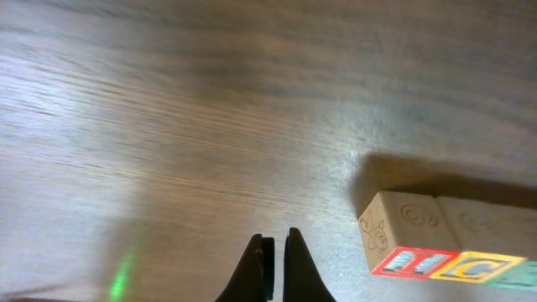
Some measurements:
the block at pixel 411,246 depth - 113 mm
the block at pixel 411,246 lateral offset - 61 mm to the right
